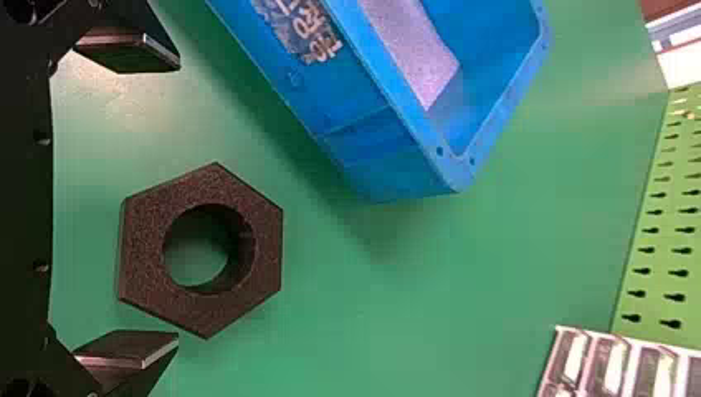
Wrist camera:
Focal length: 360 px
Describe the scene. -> A dark hexagonal nut lies on a green surface between the two jaws of a black gripper. A blue bin with white lettering on its side sits nearby. A green perforated panel and a metallic object with a row of compartments are at the right edge.
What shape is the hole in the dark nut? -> The hole is round.
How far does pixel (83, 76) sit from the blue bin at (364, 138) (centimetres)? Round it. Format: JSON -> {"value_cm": 18}
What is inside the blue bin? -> A pale, flat piece of material is in the blue bin.
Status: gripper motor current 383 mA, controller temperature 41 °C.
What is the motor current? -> 383 mA
